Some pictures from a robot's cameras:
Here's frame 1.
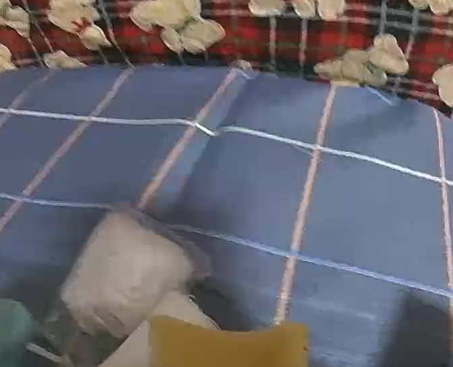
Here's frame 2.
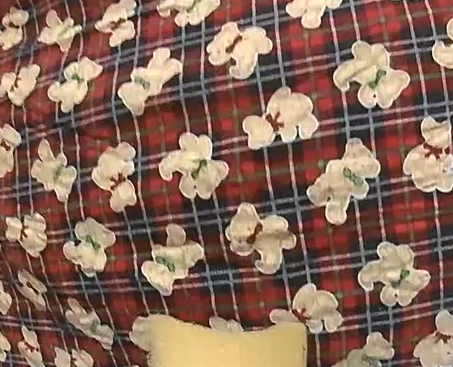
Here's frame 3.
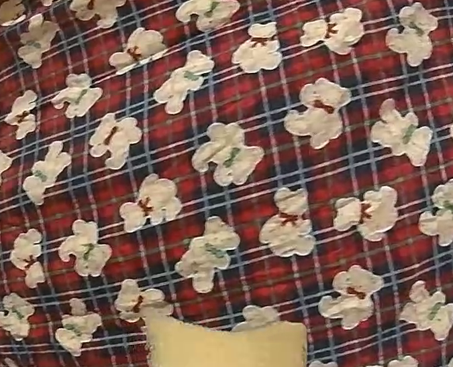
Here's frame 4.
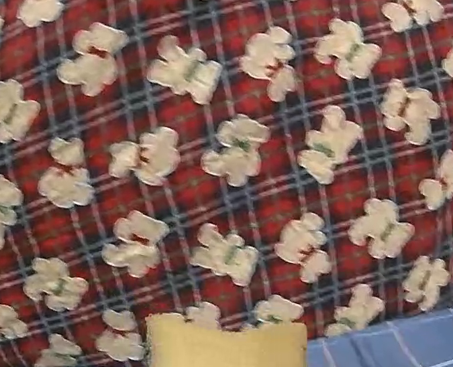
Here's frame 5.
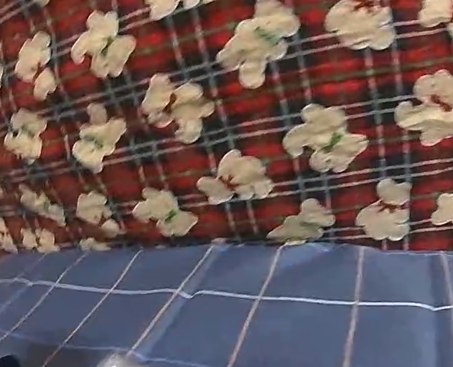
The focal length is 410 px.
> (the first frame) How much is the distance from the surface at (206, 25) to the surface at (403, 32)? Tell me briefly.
About 0.15 meters apart.
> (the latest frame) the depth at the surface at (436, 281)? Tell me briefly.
Close to 0.35 meters.
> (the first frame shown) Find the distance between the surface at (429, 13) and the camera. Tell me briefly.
Close to 0.27 meters.
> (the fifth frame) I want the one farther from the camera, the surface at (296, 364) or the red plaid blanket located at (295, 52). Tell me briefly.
It would be the red plaid blanket located at (295, 52).
